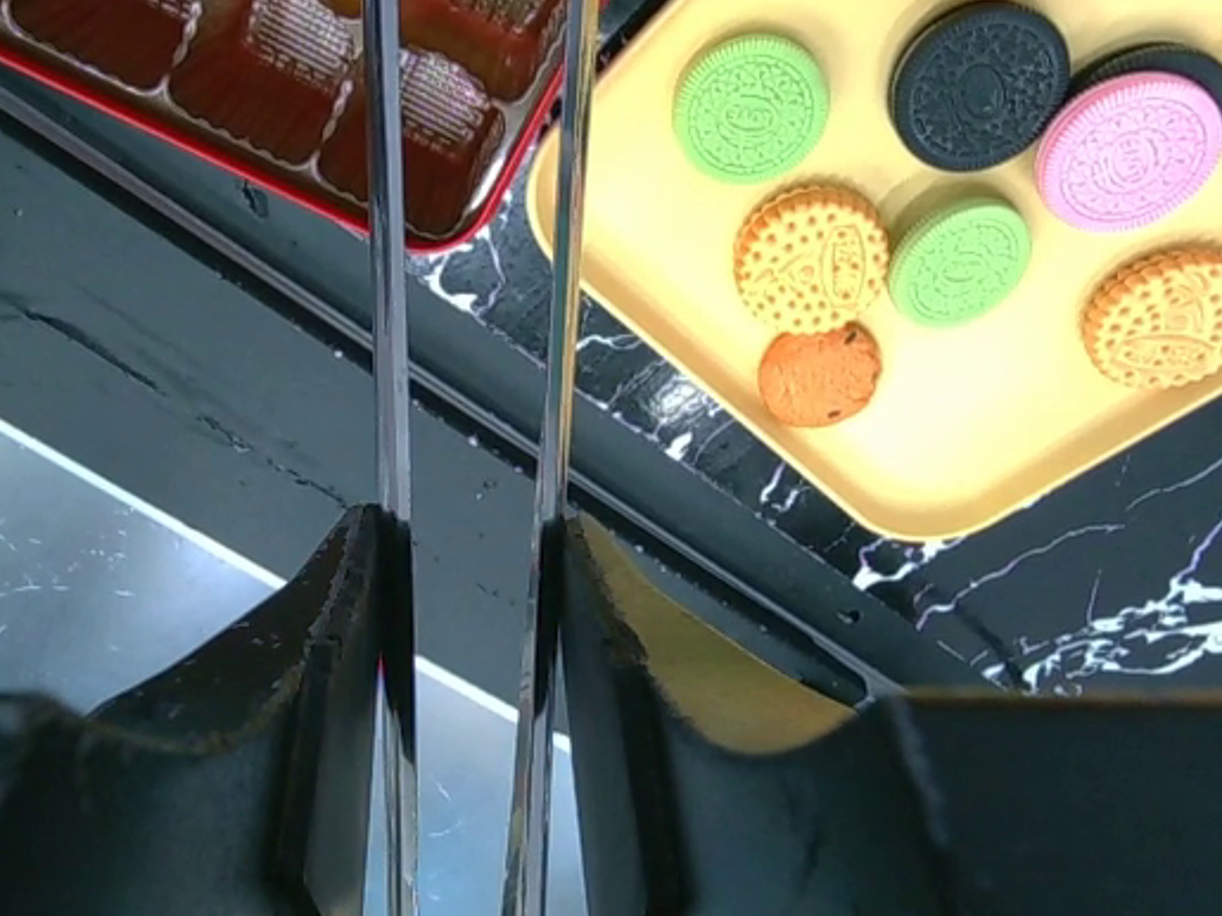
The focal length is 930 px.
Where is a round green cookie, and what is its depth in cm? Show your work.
Position in the image: (753, 98)
Edge pixels: (701, 58), (801, 158)
Size in the image = sqrt((801 - 701)**2 + (158 - 58)**2) = 141 px
Real size ~ 4.3 cm
Depth = focal length * real size / size in the image = 930 * 4.3 / 141 = 28.4 cm
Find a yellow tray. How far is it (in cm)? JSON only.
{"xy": [990, 411], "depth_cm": 32.6}
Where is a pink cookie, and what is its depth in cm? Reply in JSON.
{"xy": [1133, 145], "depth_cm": 25.1}
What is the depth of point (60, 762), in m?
0.033
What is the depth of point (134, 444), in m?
0.378
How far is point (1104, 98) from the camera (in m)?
0.244
